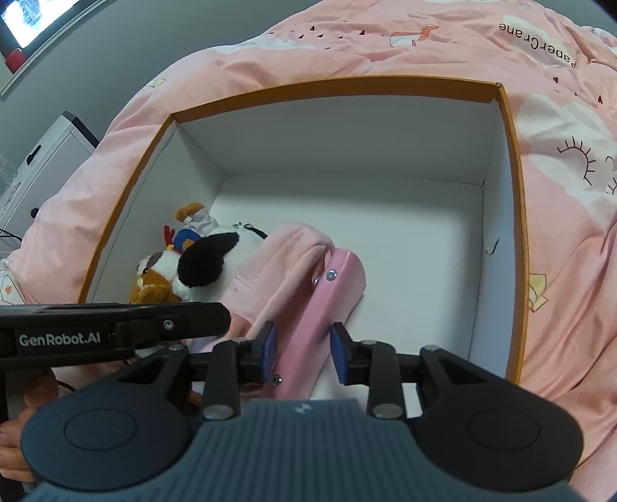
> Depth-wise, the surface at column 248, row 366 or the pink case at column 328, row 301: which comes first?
the surface at column 248, row 366
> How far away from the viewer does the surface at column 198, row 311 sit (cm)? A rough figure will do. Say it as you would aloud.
fourteen centimetres
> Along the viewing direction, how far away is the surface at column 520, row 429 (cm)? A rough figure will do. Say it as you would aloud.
four centimetres
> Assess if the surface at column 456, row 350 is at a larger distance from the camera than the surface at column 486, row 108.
yes
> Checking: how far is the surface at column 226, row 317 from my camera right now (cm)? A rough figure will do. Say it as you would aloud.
sixteen centimetres
